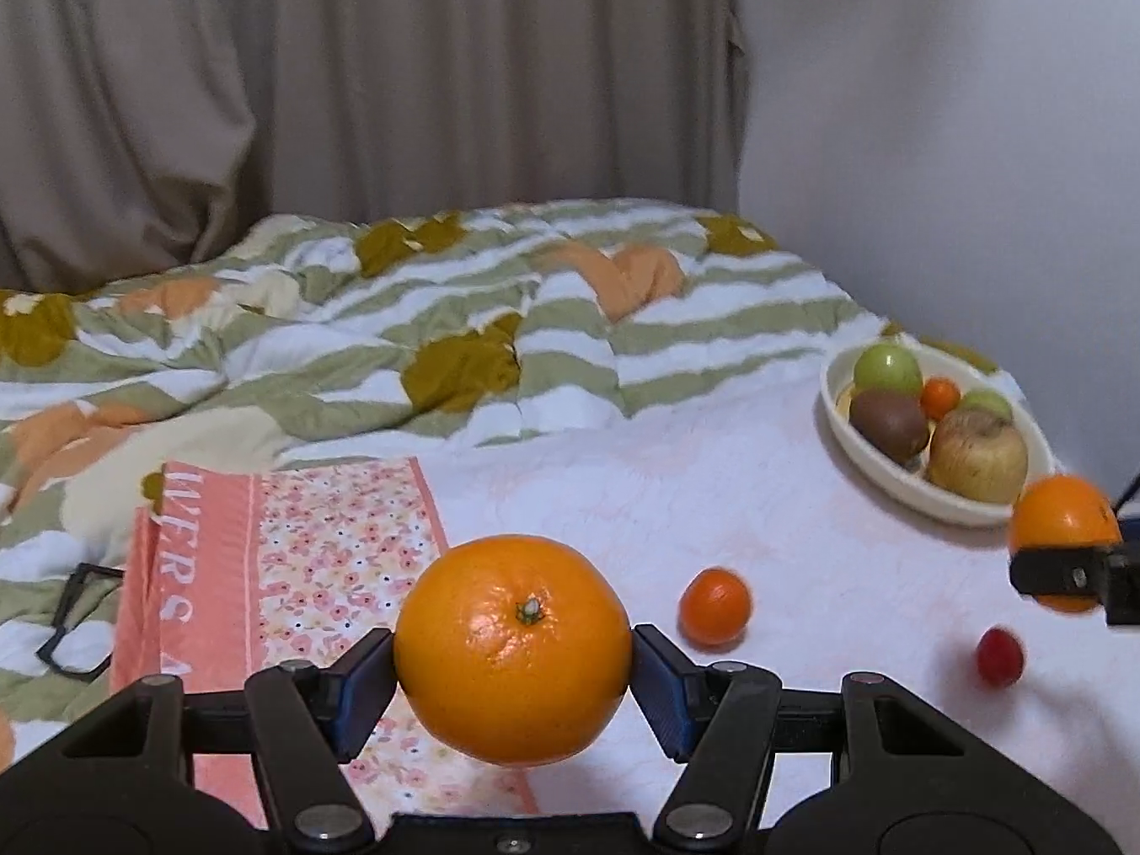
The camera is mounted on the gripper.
- 2.6 cm wide hole, the large orange at (x=510, y=634) pass or not
(yes/no)
= no
- Need to know the nearer one: the large orange at (x=510, y=634) or the pink flowered cloth at (x=248, y=574).
= large orange
- depth of the green apple at (x=884, y=365)
Give it in cm. Roughly is fine. Just the number.
= 40
